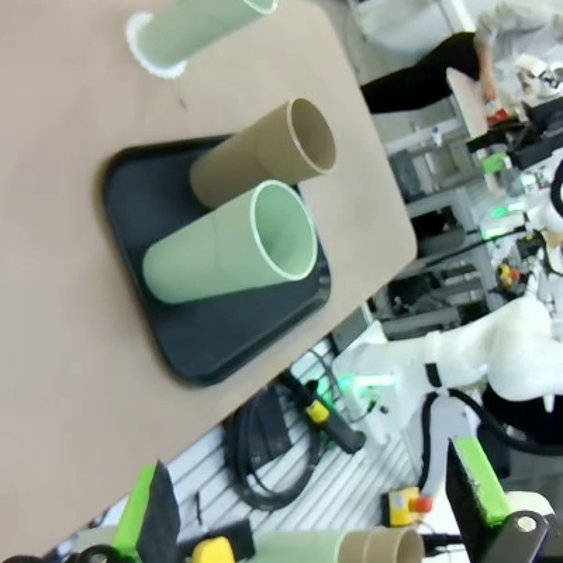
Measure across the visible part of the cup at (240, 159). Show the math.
Physical size ≈ 16.5 cm
Endpoints: (191, 176), (330, 129)
Apparent size = √((330 − 191)² + (176 − 129)²) = 147 px
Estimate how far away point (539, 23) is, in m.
1.937
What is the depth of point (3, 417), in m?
0.351
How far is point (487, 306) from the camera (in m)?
2.381
